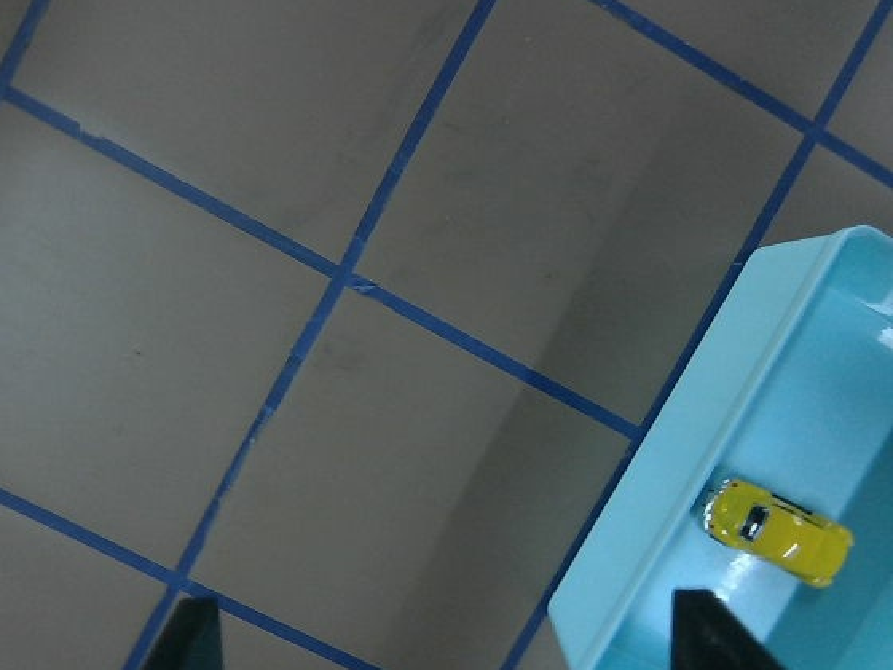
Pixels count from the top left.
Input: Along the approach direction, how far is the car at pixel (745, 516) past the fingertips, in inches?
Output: The approach-axis offset between the TCP and the car at pixel (745, 516) is 13.0 in.
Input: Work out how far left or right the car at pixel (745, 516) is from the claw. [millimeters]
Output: Lining my fingers up with the car at pixel (745, 516) takes a sideways move of 230 mm to the right.
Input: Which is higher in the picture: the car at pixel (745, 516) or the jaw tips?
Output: In the picture, the car at pixel (745, 516) appears higher than the jaw tips.
